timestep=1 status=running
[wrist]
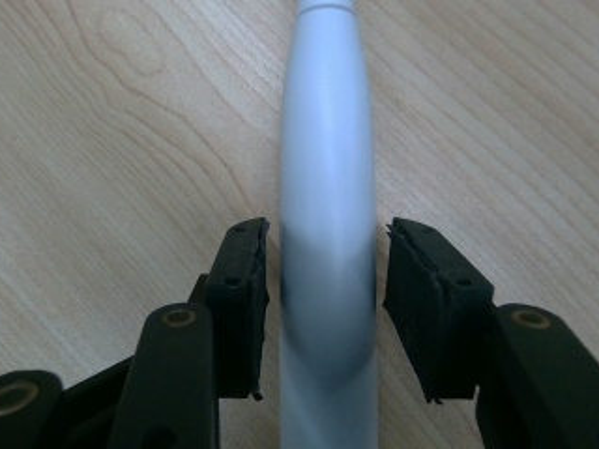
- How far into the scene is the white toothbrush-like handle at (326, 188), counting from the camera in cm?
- Depth: 8.9 cm.
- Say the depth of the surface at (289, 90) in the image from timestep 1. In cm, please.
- About 11.2 cm.
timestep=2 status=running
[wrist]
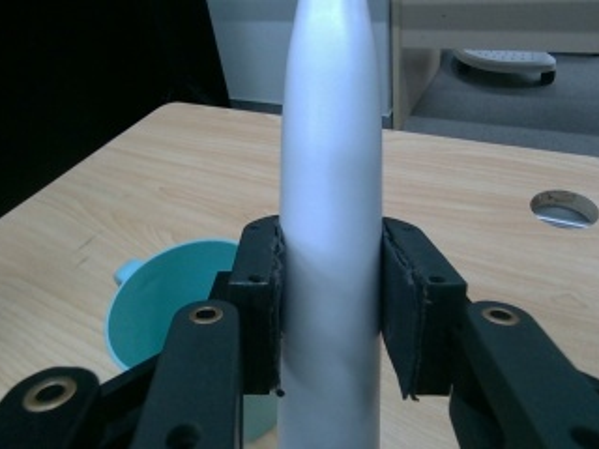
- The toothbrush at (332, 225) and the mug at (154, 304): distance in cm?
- Best guess: 17.8 cm.
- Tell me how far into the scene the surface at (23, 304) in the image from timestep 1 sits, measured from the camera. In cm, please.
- The camera is 11.8 cm from the surface at (23, 304) in the image from timestep 1.
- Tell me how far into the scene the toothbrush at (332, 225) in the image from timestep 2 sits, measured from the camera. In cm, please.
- The toothbrush at (332, 225) in the image from timestep 2 sits about 8.9 cm away.
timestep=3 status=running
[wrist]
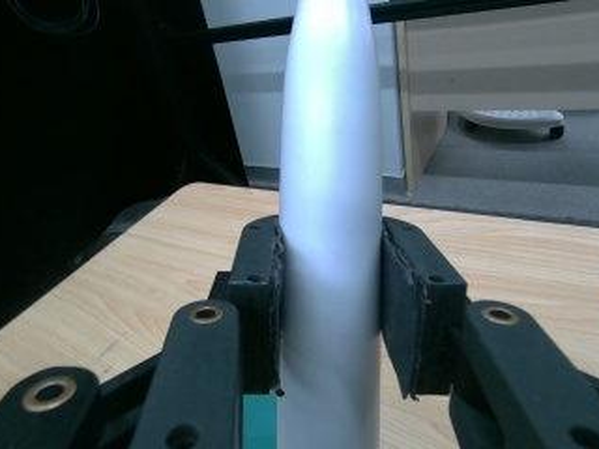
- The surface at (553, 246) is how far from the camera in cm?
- Looks like 36.9 cm.
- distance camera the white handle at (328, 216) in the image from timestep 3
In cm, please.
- 8.9 cm from the camera.
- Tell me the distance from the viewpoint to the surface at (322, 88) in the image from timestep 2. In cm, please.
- Estimated at 8.8 cm.
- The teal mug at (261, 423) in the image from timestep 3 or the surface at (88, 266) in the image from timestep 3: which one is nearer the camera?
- The teal mug at (261, 423) in the image from timestep 3, it seems.
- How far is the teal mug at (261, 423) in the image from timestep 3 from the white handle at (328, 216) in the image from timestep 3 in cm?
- Around 15.5 cm, point to point.
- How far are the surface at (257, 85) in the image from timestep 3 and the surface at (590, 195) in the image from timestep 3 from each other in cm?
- ~116.1 cm
